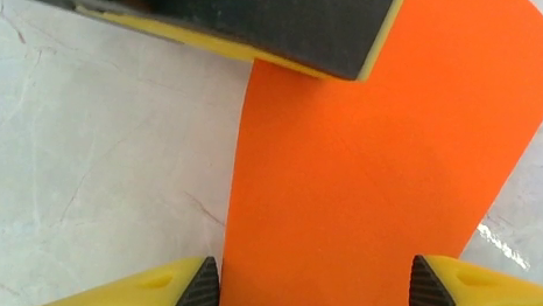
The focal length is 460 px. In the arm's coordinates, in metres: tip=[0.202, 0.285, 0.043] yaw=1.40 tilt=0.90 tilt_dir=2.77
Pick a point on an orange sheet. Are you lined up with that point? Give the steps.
Orange sheet: pixel (358, 179)
Where the gripper would land if lowered vertically: (285, 285)
Error right in the image ≈ 0.020 m
Error up in the image ≈ 0.029 m
Image right, in the arm's axes = (cos(yaw), sin(yaw)) = (cos(1.40), sin(1.40)) = (0.170, 0.985)
Image up, in the arm's axes = (-sin(yaw), cos(yaw)) = (-0.985, 0.170)
Move = error right × image right + error up × image up = 0.020 × (0.170, 0.985) + 0.029 × (-0.985, 0.170) = (-0.025, 0.025) m
New position = tip + move = (0.202, 0.285) + (-0.025, 0.025) = (0.177, 0.310) m
Distance to move = √((-0.025)² + 0.025²) = 0.035 m
Lined up (within 0.02 m)? 0.035 ≥ 0.02, so no
